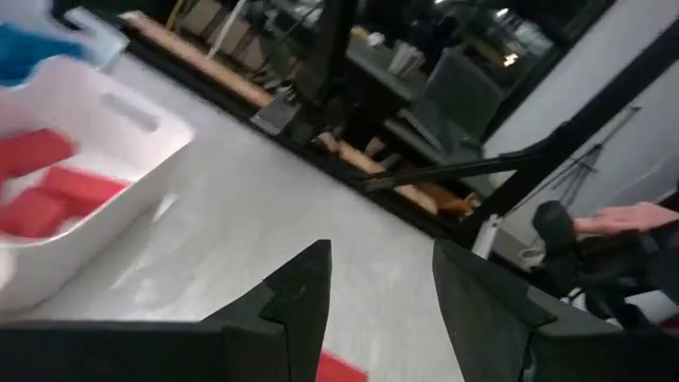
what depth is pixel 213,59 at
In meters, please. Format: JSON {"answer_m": 0.70}
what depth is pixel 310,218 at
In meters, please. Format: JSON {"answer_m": 0.49}
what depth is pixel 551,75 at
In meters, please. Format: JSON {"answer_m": 2.65}
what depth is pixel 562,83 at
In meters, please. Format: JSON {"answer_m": 2.63}
